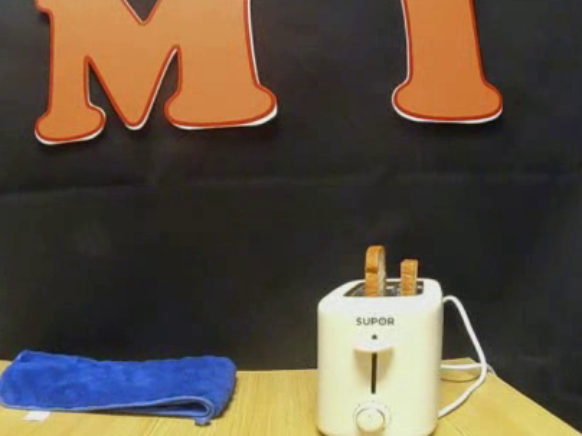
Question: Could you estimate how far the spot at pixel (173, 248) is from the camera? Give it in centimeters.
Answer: 61.5cm

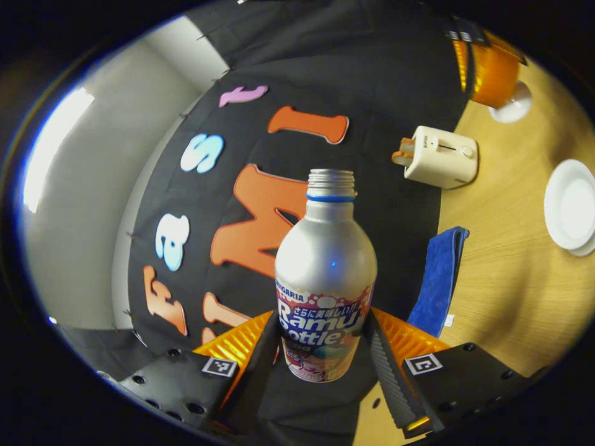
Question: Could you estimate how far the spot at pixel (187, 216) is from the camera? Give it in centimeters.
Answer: 62.5cm

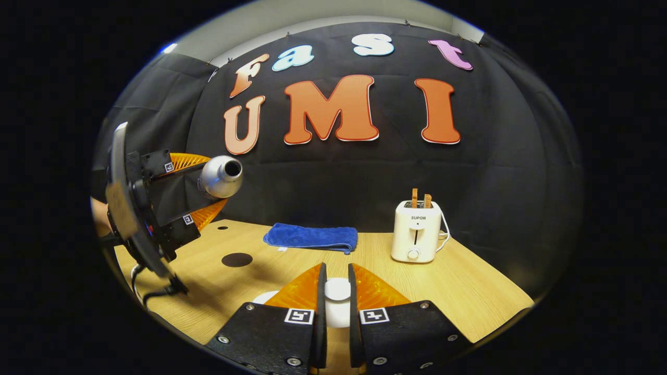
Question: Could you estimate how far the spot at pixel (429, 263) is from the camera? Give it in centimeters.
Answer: 34.6cm

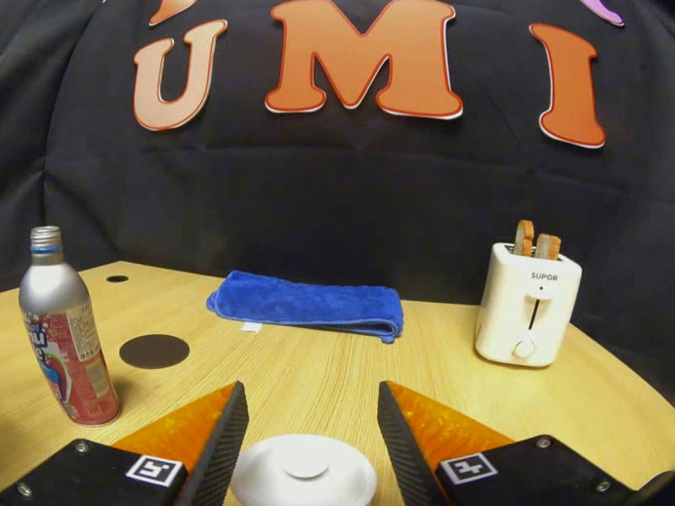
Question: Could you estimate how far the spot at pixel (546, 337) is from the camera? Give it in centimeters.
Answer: 32.0cm

